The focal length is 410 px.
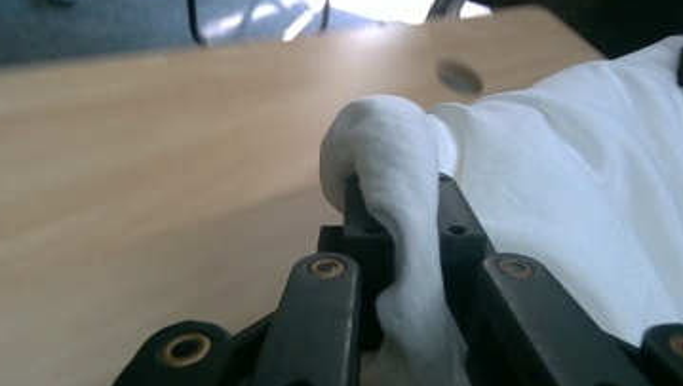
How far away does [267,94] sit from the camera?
29.9 centimetres

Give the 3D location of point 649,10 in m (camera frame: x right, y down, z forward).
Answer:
(0.837, -0.496, 1.076)

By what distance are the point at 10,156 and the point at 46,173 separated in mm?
21

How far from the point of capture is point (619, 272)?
15.0cm

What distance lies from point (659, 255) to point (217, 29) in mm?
1364

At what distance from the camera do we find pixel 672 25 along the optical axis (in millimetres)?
1043

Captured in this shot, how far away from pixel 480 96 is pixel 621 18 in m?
1.099

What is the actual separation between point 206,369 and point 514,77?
423 mm

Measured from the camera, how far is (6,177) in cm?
21.5

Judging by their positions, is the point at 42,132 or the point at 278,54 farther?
the point at 278,54

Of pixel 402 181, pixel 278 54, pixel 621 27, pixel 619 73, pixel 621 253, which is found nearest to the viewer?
pixel 402 181

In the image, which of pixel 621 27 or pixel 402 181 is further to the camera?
pixel 621 27

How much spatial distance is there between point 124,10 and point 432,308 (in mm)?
1492

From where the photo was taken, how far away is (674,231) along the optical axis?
0.177m

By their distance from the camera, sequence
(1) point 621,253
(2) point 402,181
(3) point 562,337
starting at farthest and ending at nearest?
(1) point 621,253, (2) point 402,181, (3) point 562,337

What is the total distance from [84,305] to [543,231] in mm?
194

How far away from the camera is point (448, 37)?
418mm

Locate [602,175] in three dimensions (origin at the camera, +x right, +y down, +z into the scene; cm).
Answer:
(11.5, -0.8, 17.7)

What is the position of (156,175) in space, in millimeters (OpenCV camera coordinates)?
(-104, -10, 237)

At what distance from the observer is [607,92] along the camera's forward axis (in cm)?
20.6

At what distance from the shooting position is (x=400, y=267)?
83 mm

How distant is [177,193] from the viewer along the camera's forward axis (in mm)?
234

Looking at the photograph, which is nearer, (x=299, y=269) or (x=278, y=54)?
(x=299, y=269)
